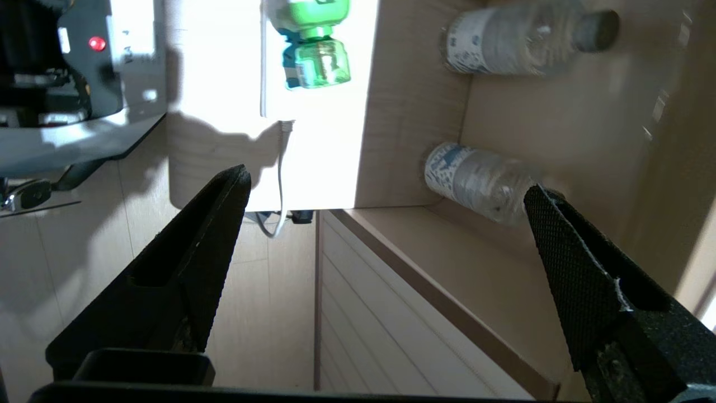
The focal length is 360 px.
Input: Does the surface at 27,44 fall at a range of less than 33 centimeters from the camera? True or false?
Output: False
Input: Does the surface at 206,123 fall at a range of less than 92 centimeters from the camera? True or false?
Output: True
Input: Does the surface at 291,130 fall at a range of less than 80 centimeters from the camera? True or false?
Output: True
Input: Does the surface at 515,268 fall at a range of less than 20 centimeters from the camera? True or false?
Output: False
